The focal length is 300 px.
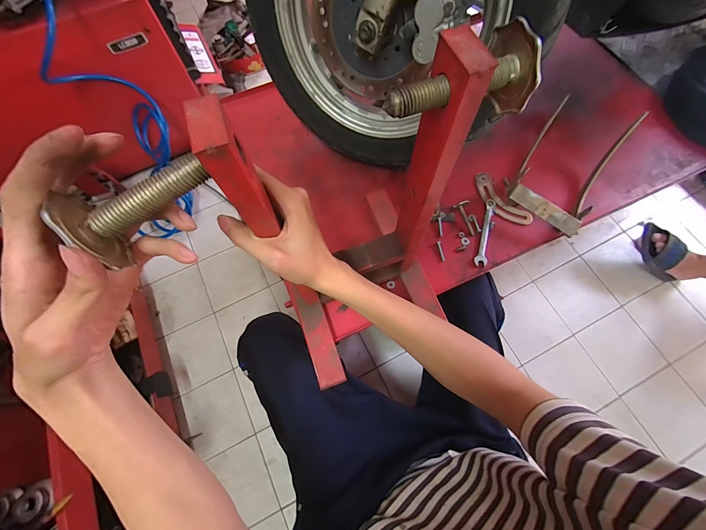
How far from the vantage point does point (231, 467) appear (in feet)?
2.918

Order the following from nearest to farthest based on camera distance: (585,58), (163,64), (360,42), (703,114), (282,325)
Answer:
(360,42) < (282,325) < (703,114) < (585,58) < (163,64)

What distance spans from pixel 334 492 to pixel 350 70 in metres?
0.671

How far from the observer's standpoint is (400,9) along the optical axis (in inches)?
15.05

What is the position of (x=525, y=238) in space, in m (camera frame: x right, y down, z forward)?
(0.317, -0.049, 0.557)

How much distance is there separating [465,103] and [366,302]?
0.193 metres

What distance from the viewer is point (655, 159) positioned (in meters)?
0.629

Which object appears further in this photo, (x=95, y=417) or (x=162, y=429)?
(x=162, y=429)

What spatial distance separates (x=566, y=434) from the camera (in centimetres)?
26.1

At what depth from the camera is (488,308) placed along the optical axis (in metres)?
0.559

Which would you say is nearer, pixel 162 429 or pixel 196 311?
pixel 162 429

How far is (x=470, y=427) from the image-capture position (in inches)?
19.97

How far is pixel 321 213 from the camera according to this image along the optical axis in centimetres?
58.6

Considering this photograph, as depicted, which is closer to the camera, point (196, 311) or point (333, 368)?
point (333, 368)

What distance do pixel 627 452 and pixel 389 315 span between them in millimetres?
213

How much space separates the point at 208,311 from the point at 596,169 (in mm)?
1118

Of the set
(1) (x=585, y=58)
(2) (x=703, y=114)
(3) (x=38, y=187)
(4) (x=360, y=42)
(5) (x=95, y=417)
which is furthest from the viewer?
(1) (x=585, y=58)

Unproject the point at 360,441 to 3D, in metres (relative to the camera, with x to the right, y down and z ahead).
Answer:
(0.013, 0.302, 0.518)

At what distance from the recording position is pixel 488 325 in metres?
0.549

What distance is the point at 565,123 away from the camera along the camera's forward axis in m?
0.645

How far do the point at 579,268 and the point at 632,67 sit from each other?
60.8 centimetres

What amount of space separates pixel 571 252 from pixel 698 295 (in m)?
0.551

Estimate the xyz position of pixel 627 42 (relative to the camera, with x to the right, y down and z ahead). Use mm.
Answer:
(675, -548, 745)
